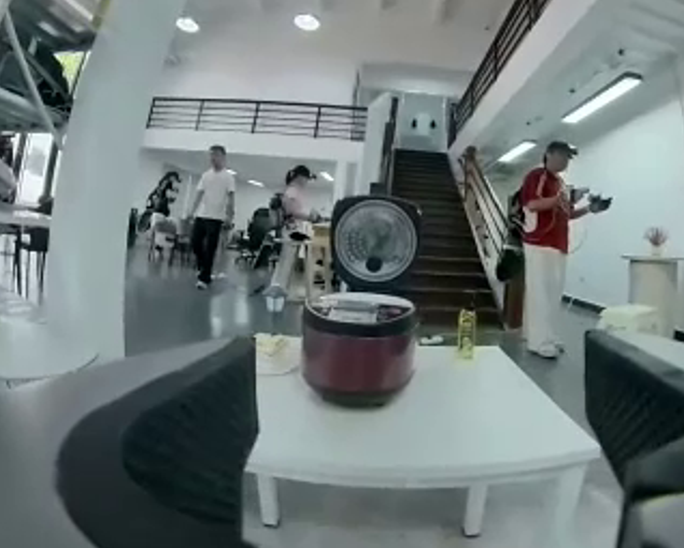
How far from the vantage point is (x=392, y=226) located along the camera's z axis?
91.2cm

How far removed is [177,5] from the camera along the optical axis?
118.6cm

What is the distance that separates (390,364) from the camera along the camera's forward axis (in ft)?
2.108

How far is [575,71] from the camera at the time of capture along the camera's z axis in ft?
7.164

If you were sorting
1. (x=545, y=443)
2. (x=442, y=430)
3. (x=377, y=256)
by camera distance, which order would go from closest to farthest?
1. (x=545, y=443)
2. (x=442, y=430)
3. (x=377, y=256)

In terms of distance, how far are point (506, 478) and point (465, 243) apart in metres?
3.818

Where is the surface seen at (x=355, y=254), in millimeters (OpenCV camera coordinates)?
(39, -54, 953)

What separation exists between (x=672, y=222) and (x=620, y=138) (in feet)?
3.918

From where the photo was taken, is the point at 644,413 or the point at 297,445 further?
the point at 297,445

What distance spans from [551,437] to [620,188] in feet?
11.262

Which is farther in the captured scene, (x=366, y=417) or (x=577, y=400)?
(x=577, y=400)

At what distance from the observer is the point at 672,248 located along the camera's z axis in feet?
6.293

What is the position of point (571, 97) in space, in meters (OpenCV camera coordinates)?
(2.584, -1.938, 2.711)

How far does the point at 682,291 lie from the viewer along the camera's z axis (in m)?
1.768

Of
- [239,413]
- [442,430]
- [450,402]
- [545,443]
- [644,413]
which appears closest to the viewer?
[644,413]

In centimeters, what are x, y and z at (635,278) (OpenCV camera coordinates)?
(225.0, 17.9, 194.3)

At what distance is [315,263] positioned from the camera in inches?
127.13

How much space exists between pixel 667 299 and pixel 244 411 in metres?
2.945

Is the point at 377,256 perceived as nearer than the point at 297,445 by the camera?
No

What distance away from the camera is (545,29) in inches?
70.53

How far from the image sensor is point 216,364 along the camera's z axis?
79 millimetres

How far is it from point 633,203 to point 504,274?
5.172 ft

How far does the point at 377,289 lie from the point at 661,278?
2.380 meters
